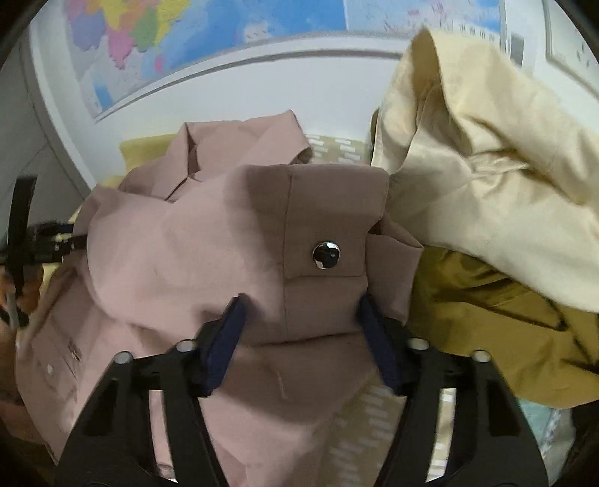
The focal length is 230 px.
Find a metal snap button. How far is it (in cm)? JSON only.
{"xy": [327, 255], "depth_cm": 10.8}
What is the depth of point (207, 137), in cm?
29.8
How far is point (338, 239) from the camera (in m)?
0.108
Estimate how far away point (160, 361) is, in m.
0.063
